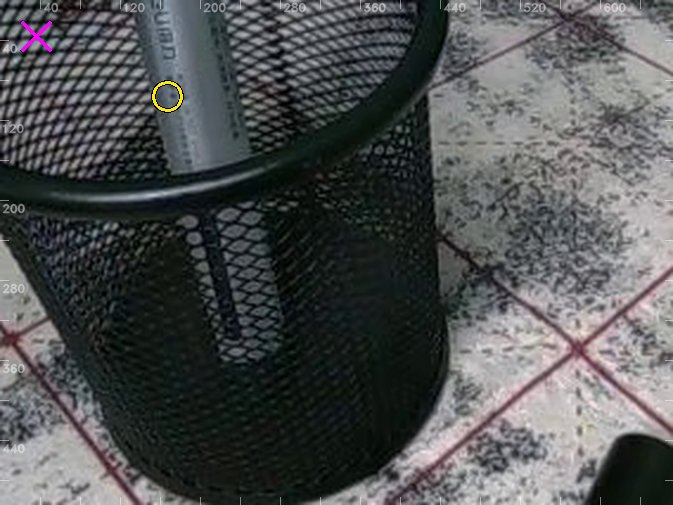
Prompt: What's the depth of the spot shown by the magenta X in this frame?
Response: 19.4 cm

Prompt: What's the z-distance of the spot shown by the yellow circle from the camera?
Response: 18.8 cm

